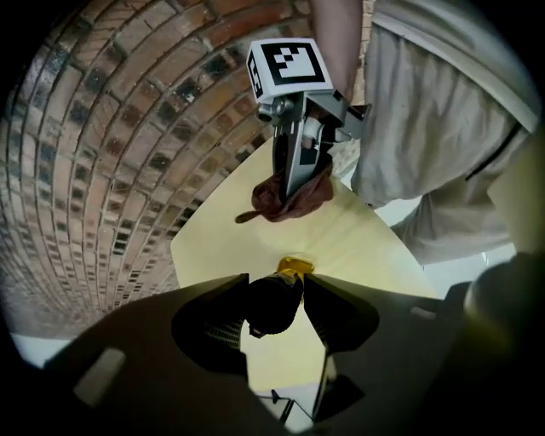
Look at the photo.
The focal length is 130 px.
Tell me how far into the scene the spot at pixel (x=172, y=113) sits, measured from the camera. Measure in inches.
It's about 7.6 in away.

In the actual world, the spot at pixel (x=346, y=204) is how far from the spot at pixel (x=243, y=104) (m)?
About 0.353 m.

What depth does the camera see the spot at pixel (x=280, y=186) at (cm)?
Roughly 16.0 cm from the viewpoint.

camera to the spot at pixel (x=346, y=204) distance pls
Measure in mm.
Looks like 247 mm.

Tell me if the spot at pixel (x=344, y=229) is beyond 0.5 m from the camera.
No

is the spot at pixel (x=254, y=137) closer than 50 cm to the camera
Yes

